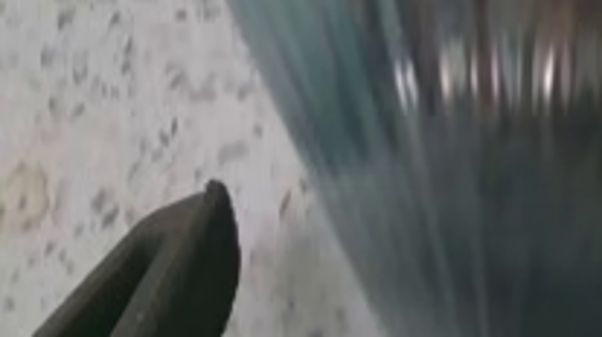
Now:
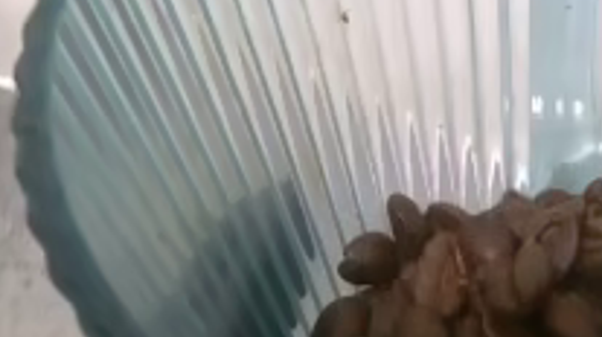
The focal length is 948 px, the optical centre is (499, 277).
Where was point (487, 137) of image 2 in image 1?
out of view
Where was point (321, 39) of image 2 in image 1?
out of view
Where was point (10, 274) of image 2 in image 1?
out of view
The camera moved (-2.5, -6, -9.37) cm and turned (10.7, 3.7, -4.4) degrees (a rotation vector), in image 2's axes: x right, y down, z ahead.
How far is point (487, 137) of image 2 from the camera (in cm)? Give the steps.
Match in image 1: out of view, so can't triangulate
Depth by eye ~ 14.7 cm
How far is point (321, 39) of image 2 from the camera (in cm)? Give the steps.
Match in image 1: out of view, so can't triangulate
Depth by eye ~ 12.4 cm
